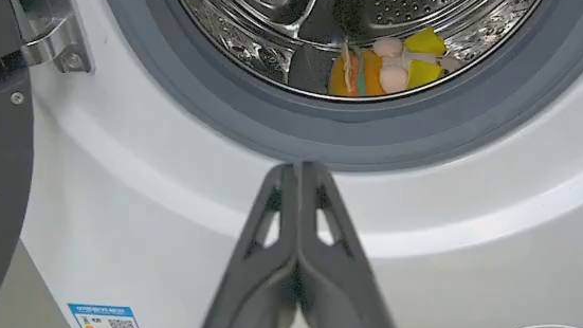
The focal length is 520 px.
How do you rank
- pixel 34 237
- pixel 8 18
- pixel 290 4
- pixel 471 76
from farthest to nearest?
1. pixel 290 4
2. pixel 34 237
3. pixel 471 76
4. pixel 8 18

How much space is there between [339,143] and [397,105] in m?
0.08

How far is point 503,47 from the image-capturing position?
39.1cm

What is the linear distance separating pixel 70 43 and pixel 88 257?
0.724 ft

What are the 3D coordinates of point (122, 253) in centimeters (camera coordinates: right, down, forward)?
(-15.8, 8.3, 48.6)

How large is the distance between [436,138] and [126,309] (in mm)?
364

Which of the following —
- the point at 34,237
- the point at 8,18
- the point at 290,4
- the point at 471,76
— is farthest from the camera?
the point at 290,4

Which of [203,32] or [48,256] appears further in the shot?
[48,256]

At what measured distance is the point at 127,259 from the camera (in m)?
0.49

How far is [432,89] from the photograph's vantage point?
44.1cm

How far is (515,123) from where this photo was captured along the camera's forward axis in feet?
1.21

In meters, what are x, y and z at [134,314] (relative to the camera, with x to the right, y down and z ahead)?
(-0.166, 0.158, 0.550)

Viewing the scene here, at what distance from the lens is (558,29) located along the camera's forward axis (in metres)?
0.34

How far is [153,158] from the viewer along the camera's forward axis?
1.411 feet

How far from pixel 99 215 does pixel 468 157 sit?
313 millimetres

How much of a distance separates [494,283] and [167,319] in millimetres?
327

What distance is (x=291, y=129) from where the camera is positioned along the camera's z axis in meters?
0.42

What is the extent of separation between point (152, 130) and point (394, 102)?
0.679 feet

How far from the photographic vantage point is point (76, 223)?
0.47m

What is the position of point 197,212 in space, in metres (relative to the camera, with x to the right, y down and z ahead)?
(-0.082, 0.041, 0.448)

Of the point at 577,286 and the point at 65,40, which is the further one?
the point at 577,286

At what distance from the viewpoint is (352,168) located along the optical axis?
0.42 metres

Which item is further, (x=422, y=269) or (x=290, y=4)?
(x=290, y=4)
